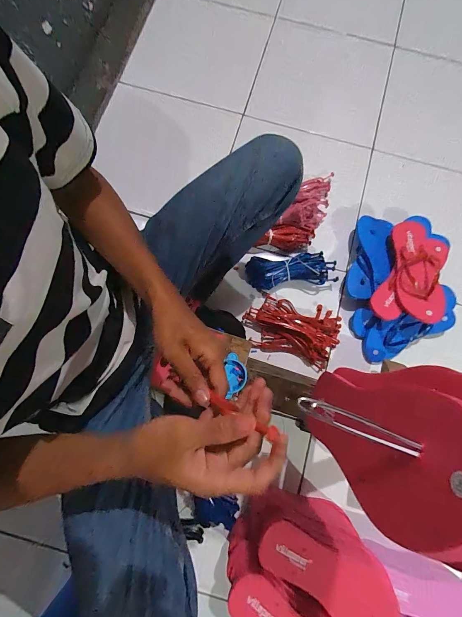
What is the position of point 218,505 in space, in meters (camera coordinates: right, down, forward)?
(-0.027, 0.434, 0.628)

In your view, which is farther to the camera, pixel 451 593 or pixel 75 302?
pixel 451 593

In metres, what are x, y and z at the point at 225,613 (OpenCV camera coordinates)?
(-0.011, 0.656, 0.614)

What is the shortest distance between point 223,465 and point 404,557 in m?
0.640

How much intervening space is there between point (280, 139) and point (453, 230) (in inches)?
32.62

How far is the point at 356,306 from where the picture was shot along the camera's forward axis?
0.697 metres

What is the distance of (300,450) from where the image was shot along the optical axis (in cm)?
66.4

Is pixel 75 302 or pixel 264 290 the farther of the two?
pixel 264 290

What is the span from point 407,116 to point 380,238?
729 millimetres

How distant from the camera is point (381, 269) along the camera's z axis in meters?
0.670

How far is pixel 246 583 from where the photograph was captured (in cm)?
44.4

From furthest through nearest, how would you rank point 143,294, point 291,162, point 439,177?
point 439,177 > point 291,162 > point 143,294

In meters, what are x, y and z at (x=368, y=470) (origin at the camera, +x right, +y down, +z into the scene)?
(0.107, 0.125, 0.215)

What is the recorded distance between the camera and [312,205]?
68.9 centimetres

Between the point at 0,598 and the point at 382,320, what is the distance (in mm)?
1010

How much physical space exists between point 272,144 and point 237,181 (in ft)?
0.243

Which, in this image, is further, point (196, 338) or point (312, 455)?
point (312, 455)

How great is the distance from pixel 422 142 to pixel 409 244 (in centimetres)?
75.5

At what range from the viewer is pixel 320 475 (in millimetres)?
647

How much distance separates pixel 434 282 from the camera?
0.607m

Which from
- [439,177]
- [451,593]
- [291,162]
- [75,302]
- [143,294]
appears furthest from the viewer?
[439,177]

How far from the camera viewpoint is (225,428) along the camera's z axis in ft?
0.764

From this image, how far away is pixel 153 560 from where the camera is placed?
0.351 m
